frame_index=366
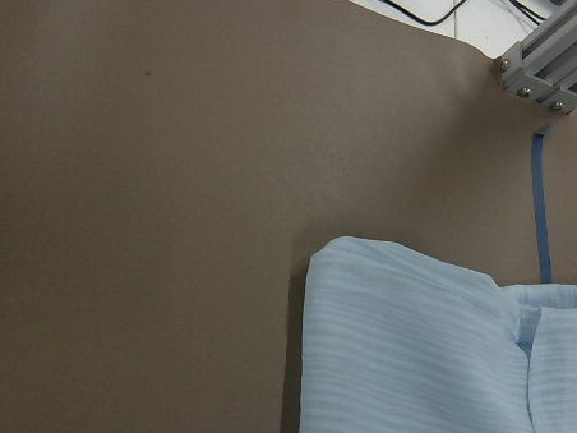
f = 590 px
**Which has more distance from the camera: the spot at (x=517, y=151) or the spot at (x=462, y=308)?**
Of the spot at (x=462, y=308) and the spot at (x=517, y=151), the more remote from the camera is the spot at (x=517, y=151).

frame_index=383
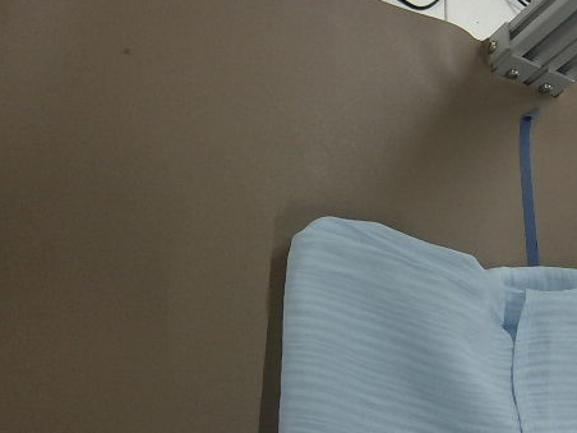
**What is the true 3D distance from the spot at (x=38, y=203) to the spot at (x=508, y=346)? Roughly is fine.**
As the crow flies, the spot at (x=38, y=203) to the spot at (x=508, y=346) is 265 mm.

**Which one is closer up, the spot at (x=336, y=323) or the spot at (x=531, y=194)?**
Comparing how far the spot at (x=336, y=323) and the spot at (x=531, y=194) are from the camera, the nearer is the spot at (x=336, y=323).

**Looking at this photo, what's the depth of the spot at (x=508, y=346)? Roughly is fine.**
The depth at the spot at (x=508, y=346) is 344 mm.

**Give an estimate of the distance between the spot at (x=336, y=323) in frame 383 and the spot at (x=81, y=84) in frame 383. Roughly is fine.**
The real-world distance between the spot at (x=336, y=323) in frame 383 and the spot at (x=81, y=84) in frame 383 is approximately 180 mm.

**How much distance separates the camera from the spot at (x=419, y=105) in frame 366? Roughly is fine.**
Looking through the camera, the spot at (x=419, y=105) in frame 366 is about 403 mm away.

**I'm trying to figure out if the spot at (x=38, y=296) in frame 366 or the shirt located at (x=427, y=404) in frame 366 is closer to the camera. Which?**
Of the shirt located at (x=427, y=404) in frame 366 and the spot at (x=38, y=296) in frame 366, the one nearer the lens is the spot at (x=38, y=296) in frame 366.

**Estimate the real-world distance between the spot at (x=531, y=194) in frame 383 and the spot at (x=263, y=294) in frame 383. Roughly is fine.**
In the real scene, the spot at (x=531, y=194) in frame 383 and the spot at (x=263, y=294) in frame 383 are separated by 214 mm, point to point.

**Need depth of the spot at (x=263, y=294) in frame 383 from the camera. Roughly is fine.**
The spot at (x=263, y=294) in frame 383 sits 309 mm from the camera.

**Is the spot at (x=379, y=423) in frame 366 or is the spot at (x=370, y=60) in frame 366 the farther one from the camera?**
Between the spot at (x=370, y=60) in frame 366 and the spot at (x=379, y=423) in frame 366, the one that lies farther from the camera is the spot at (x=370, y=60) in frame 366.

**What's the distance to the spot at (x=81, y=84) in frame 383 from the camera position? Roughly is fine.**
The spot at (x=81, y=84) in frame 383 has a depth from the camera of 312 mm.

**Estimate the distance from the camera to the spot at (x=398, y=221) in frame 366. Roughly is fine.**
The spot at (x=398, y=221) in frame 366 has a depth from the camera of 362 mm.

